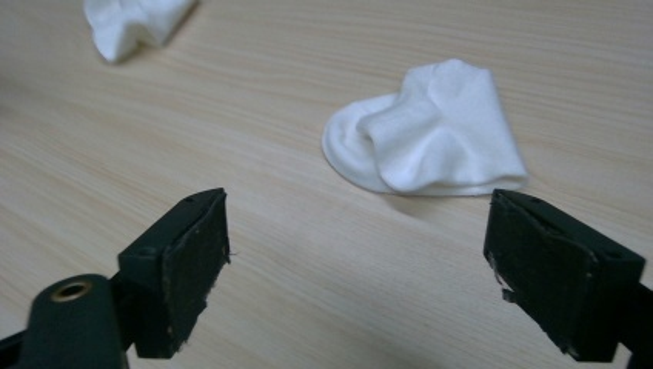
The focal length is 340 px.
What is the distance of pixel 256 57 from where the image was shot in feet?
0.867

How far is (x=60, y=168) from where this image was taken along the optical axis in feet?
0.700

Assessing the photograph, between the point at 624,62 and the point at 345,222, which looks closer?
the point at 345,222

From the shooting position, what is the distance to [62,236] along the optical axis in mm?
182

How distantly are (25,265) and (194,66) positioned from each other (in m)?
0.173

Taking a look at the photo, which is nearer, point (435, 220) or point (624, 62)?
point (435, 220)

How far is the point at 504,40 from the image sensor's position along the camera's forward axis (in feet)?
0.806

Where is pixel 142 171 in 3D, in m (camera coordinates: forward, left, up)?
(0.204, 0.112, 0.009)

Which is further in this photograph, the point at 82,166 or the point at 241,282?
the point at 82,166

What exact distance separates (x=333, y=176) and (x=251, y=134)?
0.210 ft

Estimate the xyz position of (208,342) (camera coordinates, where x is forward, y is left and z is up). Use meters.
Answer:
(0.141, 0.049, -0.066)

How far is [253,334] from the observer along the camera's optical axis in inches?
5.54

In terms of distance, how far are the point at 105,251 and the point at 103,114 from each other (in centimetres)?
12.0

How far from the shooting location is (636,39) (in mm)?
232

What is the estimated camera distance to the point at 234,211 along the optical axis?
0.587 ft

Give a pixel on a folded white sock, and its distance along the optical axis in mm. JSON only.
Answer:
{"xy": [430, 134], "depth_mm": 171}

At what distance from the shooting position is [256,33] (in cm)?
28.6

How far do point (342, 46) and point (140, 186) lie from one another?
0.176m
